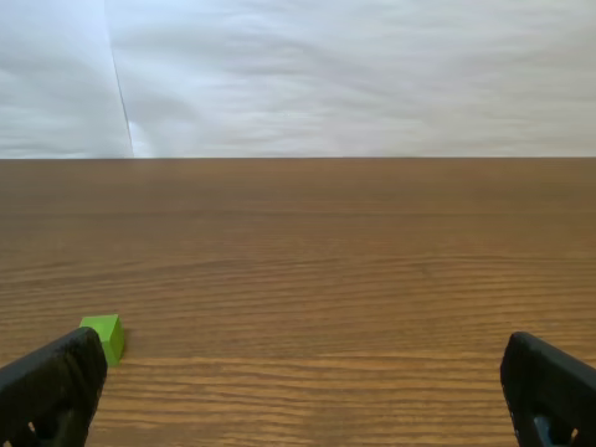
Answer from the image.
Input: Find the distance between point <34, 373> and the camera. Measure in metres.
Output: Around 0.076 m.
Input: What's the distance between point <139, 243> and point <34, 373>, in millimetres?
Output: 375 mm
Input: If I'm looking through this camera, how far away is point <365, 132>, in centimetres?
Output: Depth: 61.7 cm.
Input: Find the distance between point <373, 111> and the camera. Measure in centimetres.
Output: The camera is 60.0 cm from point <373, 111>.
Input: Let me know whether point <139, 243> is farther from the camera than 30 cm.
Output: yep
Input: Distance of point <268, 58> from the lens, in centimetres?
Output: I'd say 55.7 cm.
